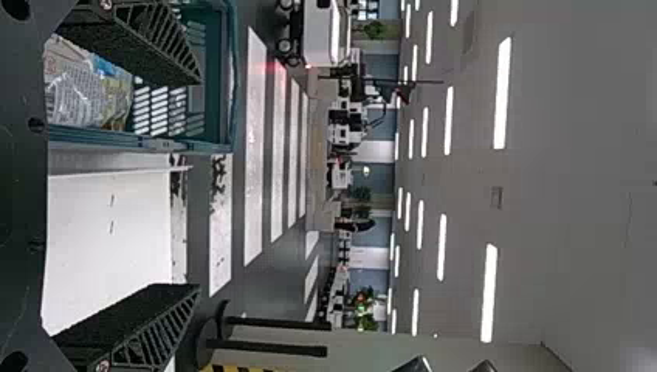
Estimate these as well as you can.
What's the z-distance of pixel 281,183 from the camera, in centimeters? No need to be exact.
About 450 cm from the camera.
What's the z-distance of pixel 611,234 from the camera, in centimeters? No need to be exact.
About 213 cm from the camera.
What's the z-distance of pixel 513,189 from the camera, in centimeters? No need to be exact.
About 353 cm from the camera.
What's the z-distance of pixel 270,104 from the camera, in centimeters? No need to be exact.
About 387 cm from the camera.
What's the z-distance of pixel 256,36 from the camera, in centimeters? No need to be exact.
About 329 cm from the camera.
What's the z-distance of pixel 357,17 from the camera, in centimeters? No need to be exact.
About 1304 cm from the camera.
